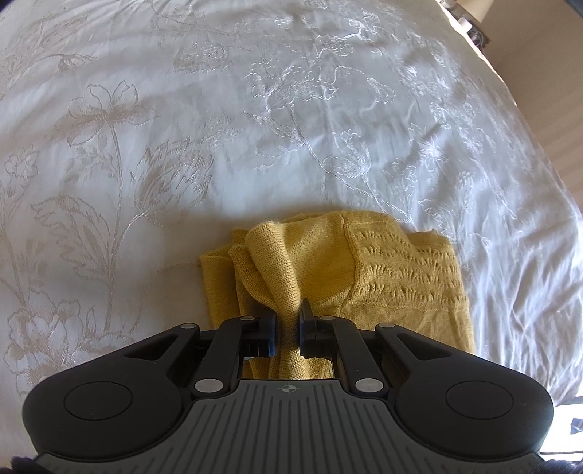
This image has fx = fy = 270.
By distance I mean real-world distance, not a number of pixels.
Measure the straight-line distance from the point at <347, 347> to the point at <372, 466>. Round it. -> 5cm
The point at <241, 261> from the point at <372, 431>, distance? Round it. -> 10cm
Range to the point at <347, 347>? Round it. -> 8cm
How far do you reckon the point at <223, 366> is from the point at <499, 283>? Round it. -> 36cm
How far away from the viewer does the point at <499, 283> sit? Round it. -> 28cm
